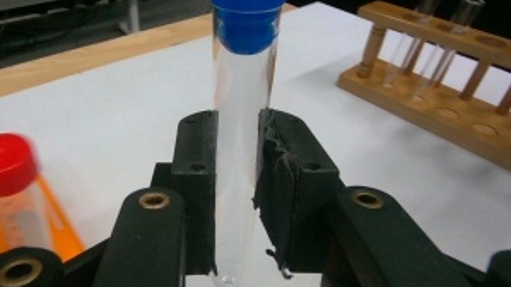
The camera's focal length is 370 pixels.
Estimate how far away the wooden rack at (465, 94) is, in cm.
29.1
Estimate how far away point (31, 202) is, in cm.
13.2
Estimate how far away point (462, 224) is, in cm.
25.5
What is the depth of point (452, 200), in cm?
27.1
